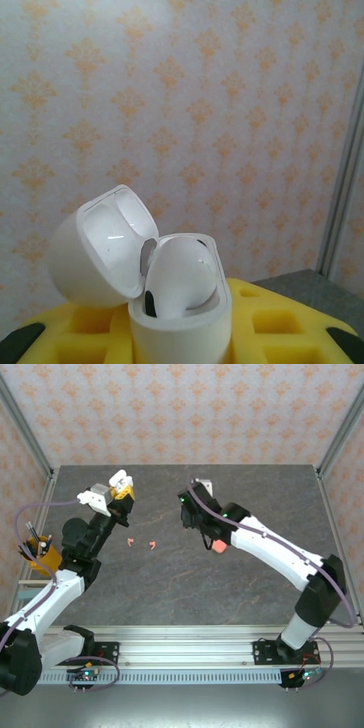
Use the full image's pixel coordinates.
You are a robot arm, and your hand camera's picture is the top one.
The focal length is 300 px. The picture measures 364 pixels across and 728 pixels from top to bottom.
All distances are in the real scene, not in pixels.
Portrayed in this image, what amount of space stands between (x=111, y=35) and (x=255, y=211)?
48.4 centimetres

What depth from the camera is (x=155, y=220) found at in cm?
58.4

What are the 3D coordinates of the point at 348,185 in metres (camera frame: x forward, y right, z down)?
(0.810, 0.454, 0.009)

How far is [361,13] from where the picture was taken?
2.342ft

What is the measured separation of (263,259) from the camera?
76.8 centimetres

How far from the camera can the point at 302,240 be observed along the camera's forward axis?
0.83m

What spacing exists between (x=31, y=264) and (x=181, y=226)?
0.929ft

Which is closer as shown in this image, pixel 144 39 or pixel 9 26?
pixel 9 26

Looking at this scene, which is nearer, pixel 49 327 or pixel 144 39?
pixel 49 327

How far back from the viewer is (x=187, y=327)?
0.173 ft

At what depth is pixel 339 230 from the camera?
32.93 inches

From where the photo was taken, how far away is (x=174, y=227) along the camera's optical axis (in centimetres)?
61.0

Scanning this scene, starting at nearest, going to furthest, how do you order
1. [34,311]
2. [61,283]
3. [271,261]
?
[61,283], [34,311], [271,261]

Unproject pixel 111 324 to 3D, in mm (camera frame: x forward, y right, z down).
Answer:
(64, -15, 31)

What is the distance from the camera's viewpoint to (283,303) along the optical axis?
0.07 m

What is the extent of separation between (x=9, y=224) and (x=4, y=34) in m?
0.27

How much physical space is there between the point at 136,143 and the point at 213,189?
0.662ft
